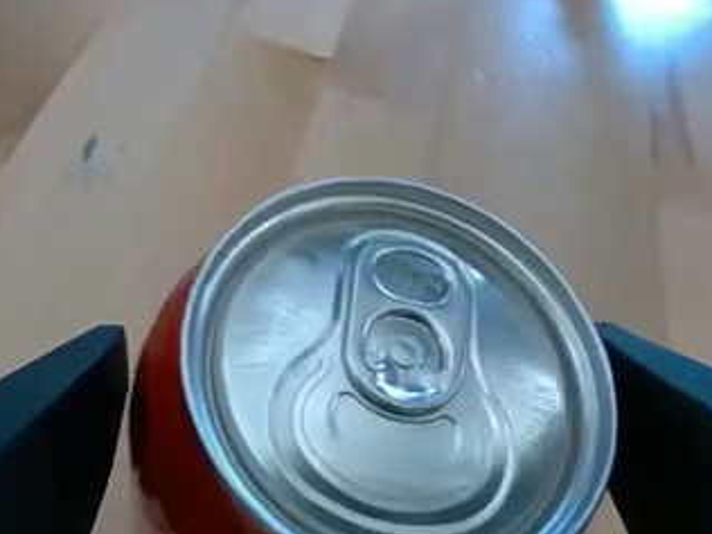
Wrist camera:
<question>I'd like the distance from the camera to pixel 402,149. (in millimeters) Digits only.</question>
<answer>282</answer>
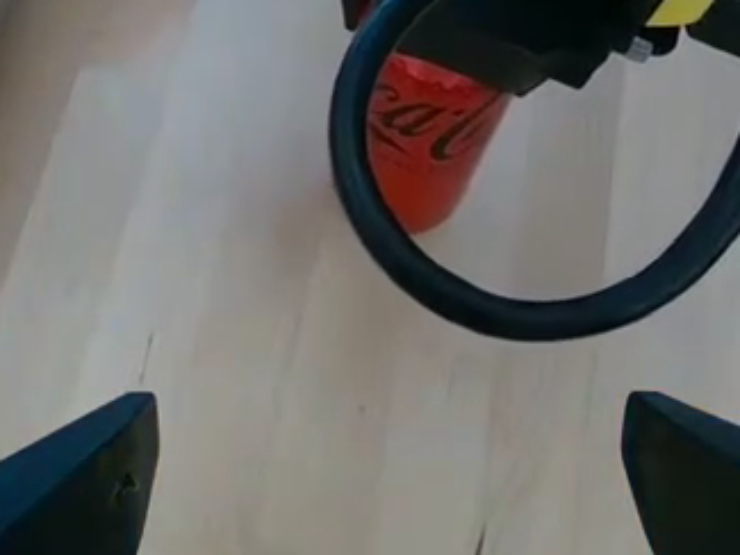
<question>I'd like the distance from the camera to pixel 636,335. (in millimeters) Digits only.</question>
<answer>370</answer>
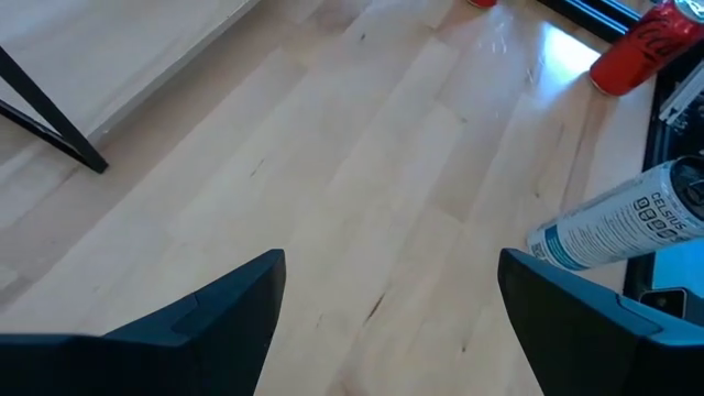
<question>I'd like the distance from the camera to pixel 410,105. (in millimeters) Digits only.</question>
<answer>419</answer>
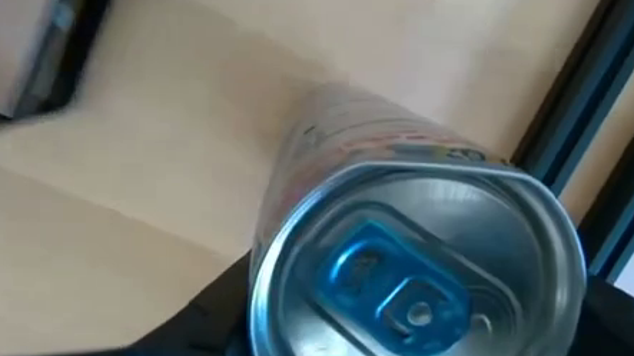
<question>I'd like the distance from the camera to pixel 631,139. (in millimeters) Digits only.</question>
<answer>220</answer>
